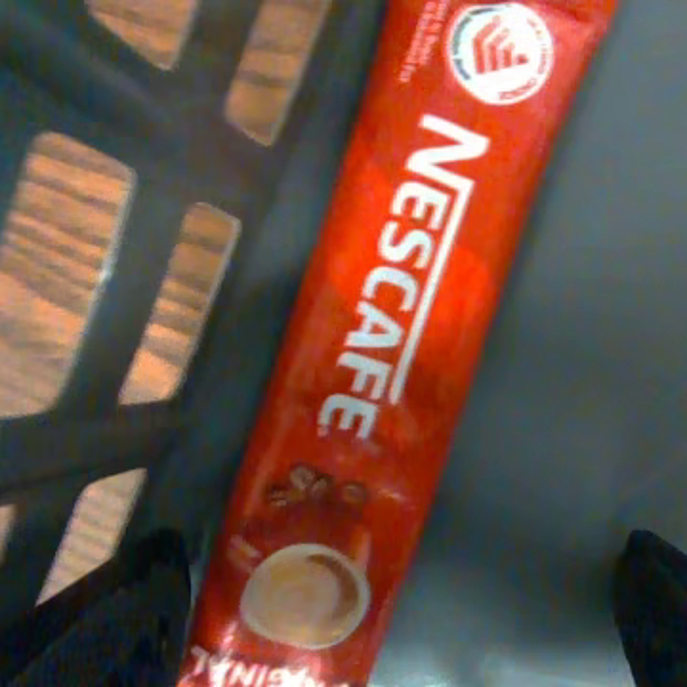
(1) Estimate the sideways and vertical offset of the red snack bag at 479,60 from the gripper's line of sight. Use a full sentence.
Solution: The gripper is lined up with the red snack bag at 479,60 once it moves 1.2 centimeters to the right and 7.0 centimeters up.
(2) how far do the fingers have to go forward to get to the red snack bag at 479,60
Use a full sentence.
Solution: The remaining forward travel before the fingers are even with the red snack bag at 479,60 is 2.1 centimeters.
